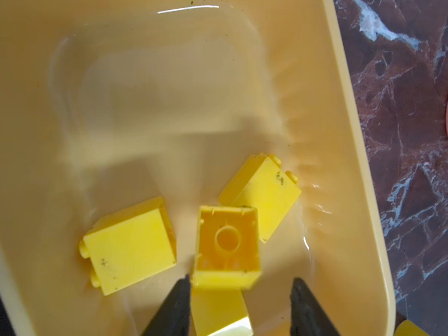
How far away is the upturned yellow brick near (226, 249) from the hand's fingertips?
[A] 0.9 in
[B] 1.6 in
Answer:
B
